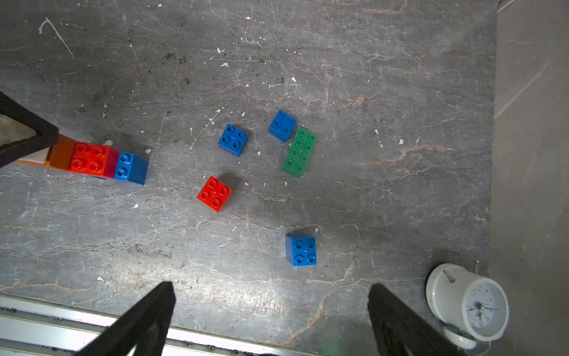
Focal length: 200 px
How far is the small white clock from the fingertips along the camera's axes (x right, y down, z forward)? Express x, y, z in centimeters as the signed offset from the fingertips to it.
(25.9, 10.7, 17.1)

